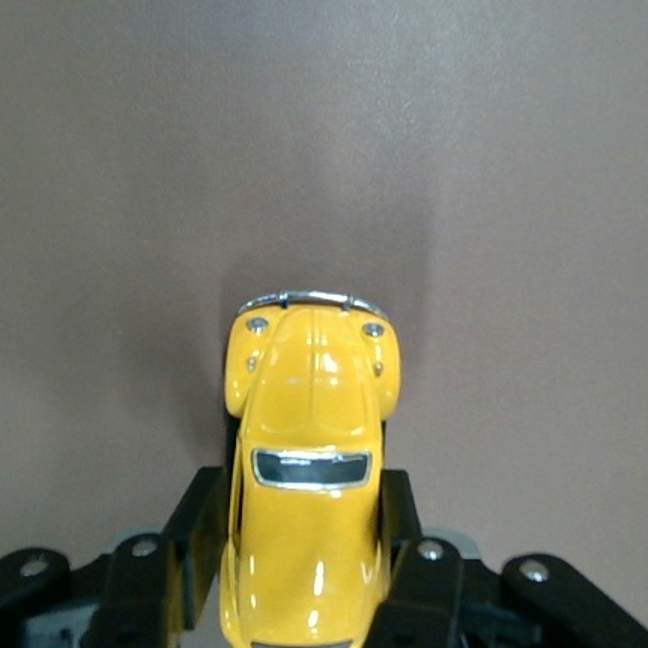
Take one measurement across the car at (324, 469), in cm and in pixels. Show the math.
True span ≈ 3.6 cm
Endpoints: (230, 468), (380, 471)
Span in the image = √((380 - 230)² + (471 - 468)²) = 150 px
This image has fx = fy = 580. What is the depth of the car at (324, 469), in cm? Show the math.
Distance from the camera = focal length · true span / span in the image = 580 · 3.6 / 150 = 13.9 cm
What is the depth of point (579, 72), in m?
0.168
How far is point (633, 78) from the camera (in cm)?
17.0
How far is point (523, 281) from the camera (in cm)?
17.2
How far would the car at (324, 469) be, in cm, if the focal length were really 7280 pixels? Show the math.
Distance from the camera = focal length · true span / span in the image = 7280 · 3.6 / 150 = 174.7 cm
